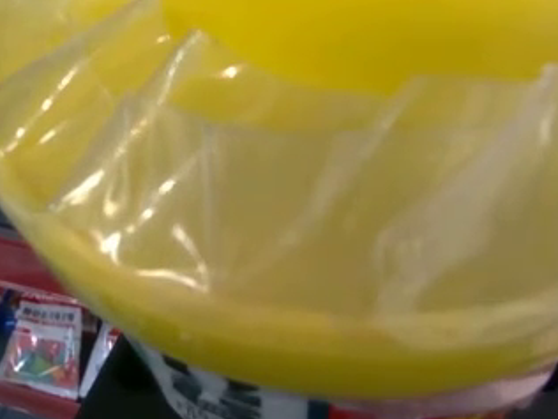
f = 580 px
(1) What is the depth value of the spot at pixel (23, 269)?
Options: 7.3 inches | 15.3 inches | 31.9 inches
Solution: 15.3 inches
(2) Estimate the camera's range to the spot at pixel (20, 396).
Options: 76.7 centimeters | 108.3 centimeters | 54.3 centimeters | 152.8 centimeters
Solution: 76.7 centimeters
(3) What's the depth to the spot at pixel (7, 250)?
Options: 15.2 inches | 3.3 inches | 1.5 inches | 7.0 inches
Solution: 15.2 inches
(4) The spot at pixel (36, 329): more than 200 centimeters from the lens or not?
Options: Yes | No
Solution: No
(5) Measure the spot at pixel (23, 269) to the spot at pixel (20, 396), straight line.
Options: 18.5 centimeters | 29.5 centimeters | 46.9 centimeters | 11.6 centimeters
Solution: 46.9 centimeters
